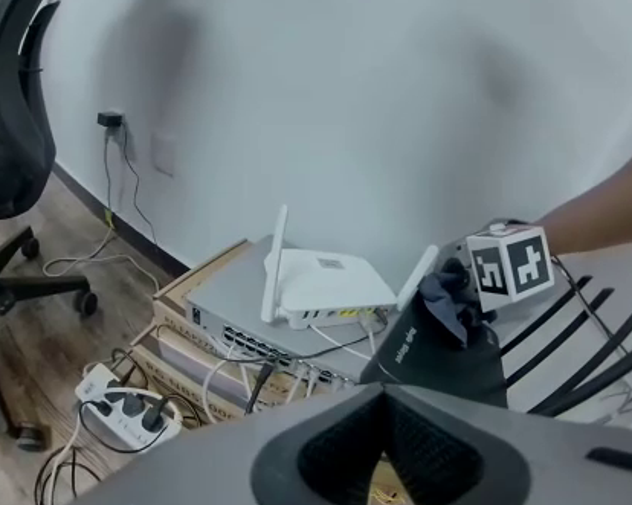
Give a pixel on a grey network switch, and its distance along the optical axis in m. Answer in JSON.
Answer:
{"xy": [225, 316], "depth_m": 0.259}

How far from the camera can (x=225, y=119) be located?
17.81 inches

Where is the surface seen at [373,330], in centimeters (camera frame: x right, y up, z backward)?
(7.2, -10.3, -28.7)

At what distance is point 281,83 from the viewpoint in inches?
15.02

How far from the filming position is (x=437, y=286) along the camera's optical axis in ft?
1.03

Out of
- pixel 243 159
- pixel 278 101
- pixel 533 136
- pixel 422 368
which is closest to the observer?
pixel 422 368

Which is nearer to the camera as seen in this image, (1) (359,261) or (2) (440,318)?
(2) (440,318)

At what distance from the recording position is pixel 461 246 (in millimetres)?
272

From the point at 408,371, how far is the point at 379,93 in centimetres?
40.1

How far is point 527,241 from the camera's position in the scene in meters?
0.16

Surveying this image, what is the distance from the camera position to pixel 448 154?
0.32 meters

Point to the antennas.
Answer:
(599,362)

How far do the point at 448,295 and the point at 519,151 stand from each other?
272 mm

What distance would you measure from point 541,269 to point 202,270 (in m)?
0.47

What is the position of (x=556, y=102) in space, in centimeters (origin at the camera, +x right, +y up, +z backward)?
(35.4, 25.8, -20.5)

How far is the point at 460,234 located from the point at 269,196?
38.2 cm

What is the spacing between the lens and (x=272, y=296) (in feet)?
0.81

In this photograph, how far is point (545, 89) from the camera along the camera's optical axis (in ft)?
0.68

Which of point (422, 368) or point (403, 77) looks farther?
point (403, 77)
